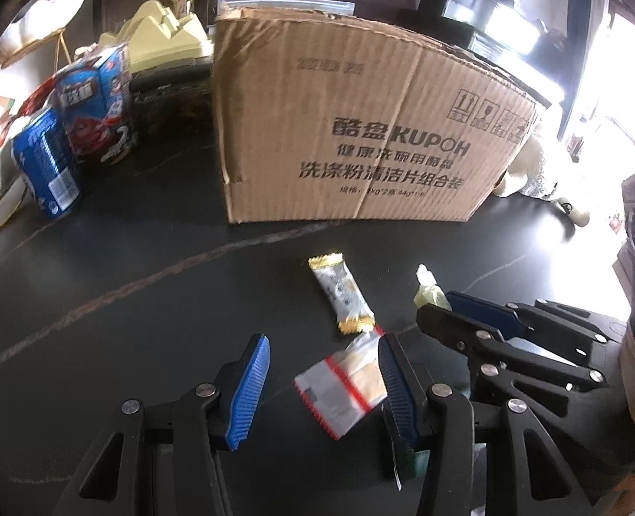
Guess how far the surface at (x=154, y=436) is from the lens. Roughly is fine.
6 centimetres
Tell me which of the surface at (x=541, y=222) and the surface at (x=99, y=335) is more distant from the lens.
the surface at (x=541, y=222)
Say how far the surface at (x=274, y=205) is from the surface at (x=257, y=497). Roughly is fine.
19 centimetres
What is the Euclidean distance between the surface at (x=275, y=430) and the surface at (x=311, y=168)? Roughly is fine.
16 centimetres
